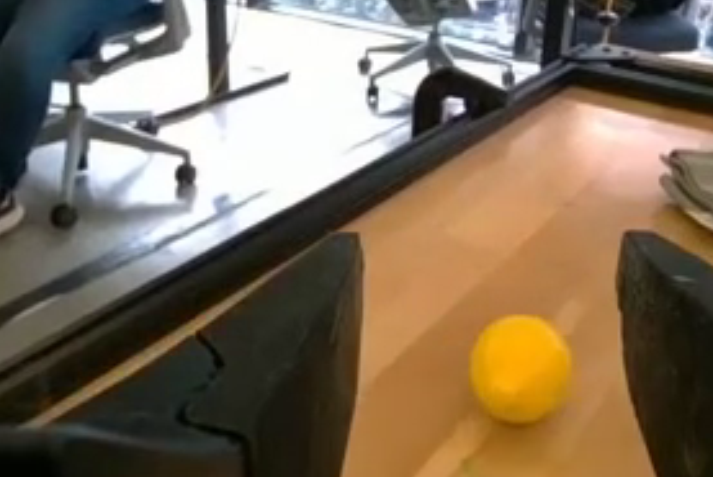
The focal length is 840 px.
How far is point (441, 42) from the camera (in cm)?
307.5
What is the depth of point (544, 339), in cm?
35.5
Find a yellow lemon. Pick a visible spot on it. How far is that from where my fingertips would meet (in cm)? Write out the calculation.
Where the fingertips would meet: pixel (496, 273), depth: about 11.0 cm
Yellow lemon: pixel (523, 354), depth: about 34.9 cm
Ahead = object depth - fingertip depth = 34.9 - 11.0 = 23.9 cm
Right of the fingertips: about 3.4 cm
Down from the fingertips: about 7.6 cm
Straight-line distance = sqrt(ahead^2 + right^2 + down^2) = sqrt(23.9^2 + 3.4^2 + 7.6^2) = 25.3 cm
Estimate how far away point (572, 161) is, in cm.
63.9
